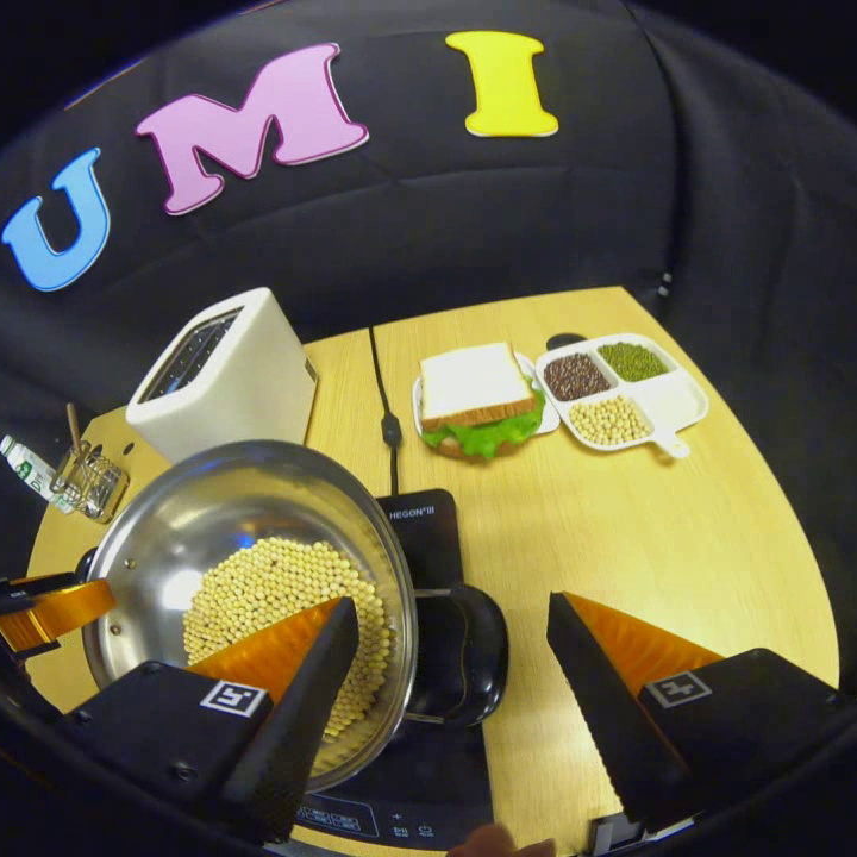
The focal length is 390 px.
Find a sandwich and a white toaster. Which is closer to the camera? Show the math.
Sandwich: pixel (479, 400), depth: about 33.2 cm
White toaster: pixel (231, 382), depth: about 29.1 cm
Compare the depths: 29.1 < 33.2
Closer to the camera: white toaster
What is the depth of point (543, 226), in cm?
58.7
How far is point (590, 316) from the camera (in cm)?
47.4
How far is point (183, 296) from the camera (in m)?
0.570
